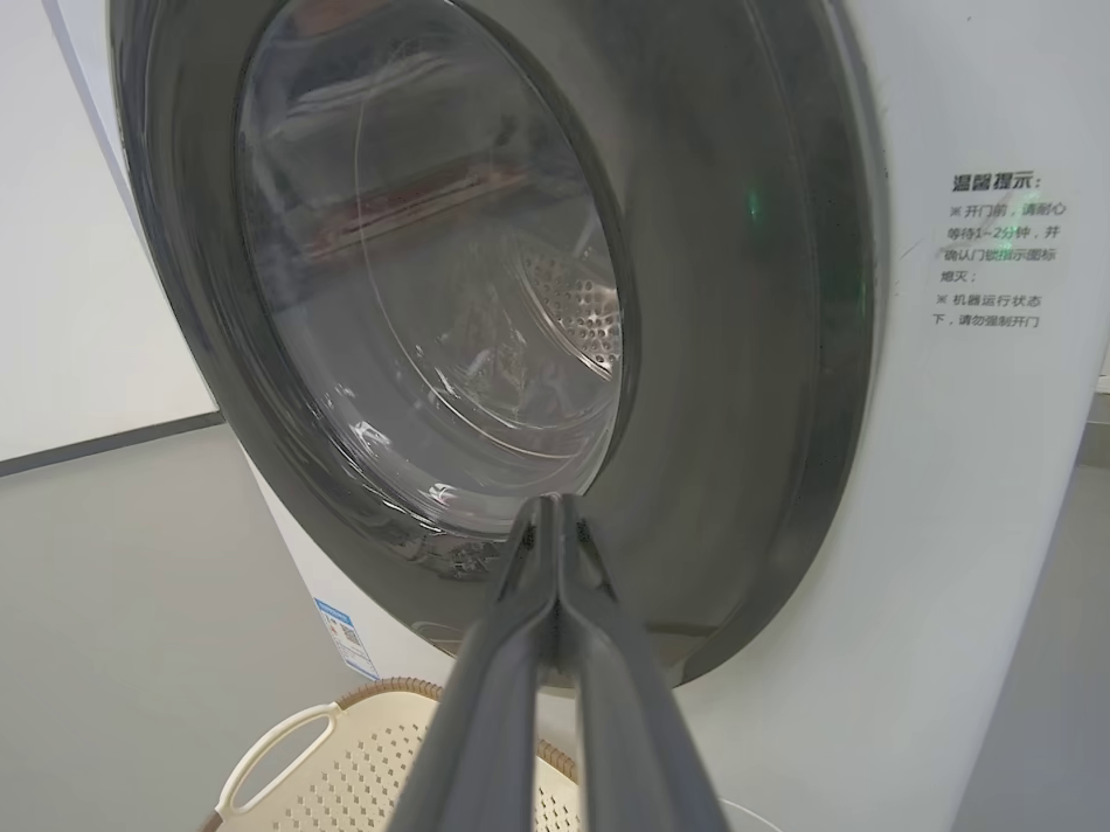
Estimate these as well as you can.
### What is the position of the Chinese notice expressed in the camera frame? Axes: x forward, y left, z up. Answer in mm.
(156, -130, 49)

